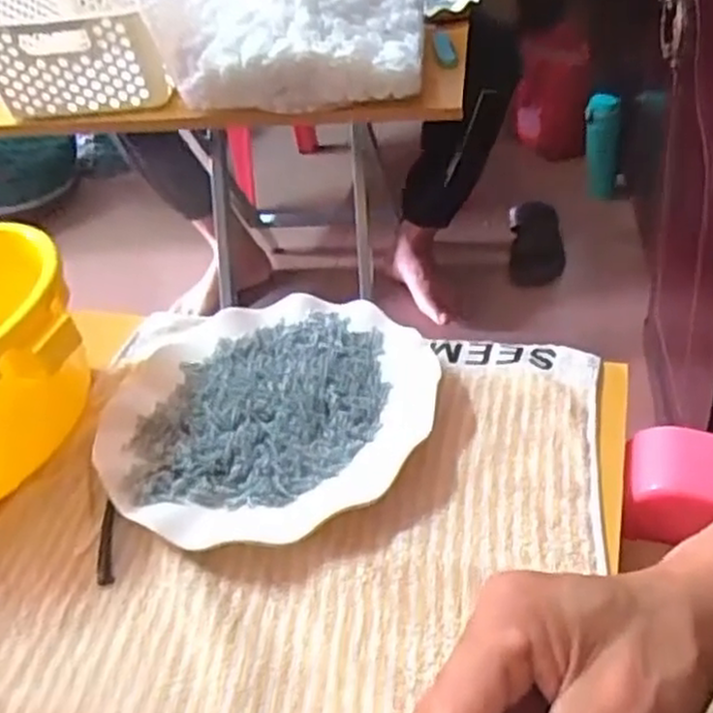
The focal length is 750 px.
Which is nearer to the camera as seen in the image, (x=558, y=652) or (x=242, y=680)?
(x=558, y=652)

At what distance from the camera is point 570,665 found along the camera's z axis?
0.824 feet

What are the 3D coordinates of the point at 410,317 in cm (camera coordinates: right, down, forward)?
(11.0, -7.8, 144.8)

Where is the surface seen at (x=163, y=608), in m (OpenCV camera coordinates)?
(-0.087, 0.117, 0.396)

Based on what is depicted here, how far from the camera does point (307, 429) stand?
0.451 meters

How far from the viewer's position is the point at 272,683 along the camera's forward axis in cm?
36.1

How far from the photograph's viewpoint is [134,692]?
1.220ft

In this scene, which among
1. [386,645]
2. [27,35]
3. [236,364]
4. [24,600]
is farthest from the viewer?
[27,35]

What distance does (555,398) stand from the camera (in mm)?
448

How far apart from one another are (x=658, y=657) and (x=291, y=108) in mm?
717

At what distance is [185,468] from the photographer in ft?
1.425

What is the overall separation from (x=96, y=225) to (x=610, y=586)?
168.0 cm

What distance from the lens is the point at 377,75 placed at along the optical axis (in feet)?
2.522

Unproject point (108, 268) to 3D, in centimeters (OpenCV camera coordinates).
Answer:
(-53.6, -20.5, 179.2)

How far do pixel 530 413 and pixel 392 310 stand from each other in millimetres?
1021

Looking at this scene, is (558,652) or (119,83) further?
(119,83)

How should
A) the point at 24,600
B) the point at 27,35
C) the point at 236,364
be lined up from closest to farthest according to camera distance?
1. the point at 24,600
2. the point at 236,364
3. the point at 27,35

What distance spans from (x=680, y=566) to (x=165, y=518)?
0.249 m

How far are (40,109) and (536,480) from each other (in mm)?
724

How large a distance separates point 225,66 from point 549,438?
0.553 metres

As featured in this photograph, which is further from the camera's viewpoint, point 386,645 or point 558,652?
point 386,645

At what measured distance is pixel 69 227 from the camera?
1752 millimetres

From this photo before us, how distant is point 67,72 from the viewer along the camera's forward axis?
2.739 ft
